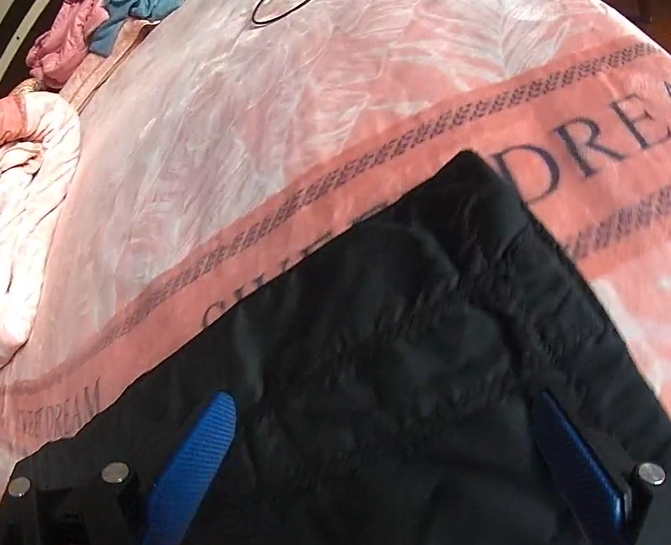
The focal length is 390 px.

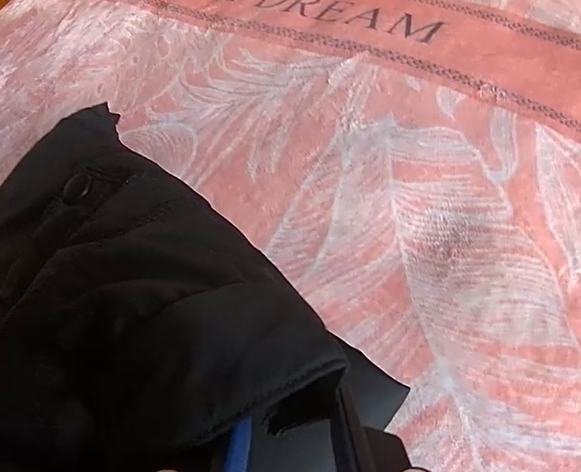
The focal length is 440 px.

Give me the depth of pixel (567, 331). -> 20.5 cm from the camera.
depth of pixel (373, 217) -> Somewhere near 26.8 cm.
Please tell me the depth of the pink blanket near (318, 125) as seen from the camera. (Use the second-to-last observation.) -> 28.9 cm from the camera.
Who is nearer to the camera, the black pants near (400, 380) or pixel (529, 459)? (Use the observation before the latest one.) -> Pixel (529, 459) is in front.
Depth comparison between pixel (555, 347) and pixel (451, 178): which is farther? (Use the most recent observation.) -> The more distant is pixel (451, 178).
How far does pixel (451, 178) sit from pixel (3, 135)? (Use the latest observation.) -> About 51.1 cm.
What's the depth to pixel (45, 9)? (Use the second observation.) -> Estimated at 67.0 cm.
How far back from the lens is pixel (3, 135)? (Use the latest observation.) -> About 45.7 cm.
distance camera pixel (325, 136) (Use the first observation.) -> It's 28.1 cm away.
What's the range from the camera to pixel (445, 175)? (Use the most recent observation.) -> Looks like 27.2 cm.
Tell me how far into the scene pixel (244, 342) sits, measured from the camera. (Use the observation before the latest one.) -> Maybe 23.2 cm.
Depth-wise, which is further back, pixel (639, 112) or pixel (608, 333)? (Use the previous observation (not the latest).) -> I think pixel (639, 112).
